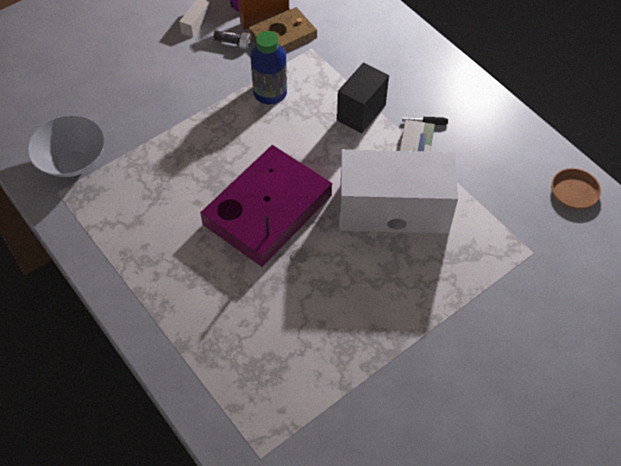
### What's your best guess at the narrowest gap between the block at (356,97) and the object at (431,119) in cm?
around 3.4 centimetres

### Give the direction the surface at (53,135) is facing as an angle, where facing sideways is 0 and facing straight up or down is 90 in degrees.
around 36 deg

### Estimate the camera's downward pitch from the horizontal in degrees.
around 57 deg

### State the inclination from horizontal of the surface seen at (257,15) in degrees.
around 90 deg

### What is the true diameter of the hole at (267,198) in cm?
around 1.0 centimetres

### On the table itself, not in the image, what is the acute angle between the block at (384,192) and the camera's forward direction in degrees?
around 89 deg

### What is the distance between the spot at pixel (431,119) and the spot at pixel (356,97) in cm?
around 12.1 centimetres

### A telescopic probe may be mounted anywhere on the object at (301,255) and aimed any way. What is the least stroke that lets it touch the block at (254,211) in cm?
around 1.6 centimetres

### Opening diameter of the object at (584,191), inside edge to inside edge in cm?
around 6.2 centimetres

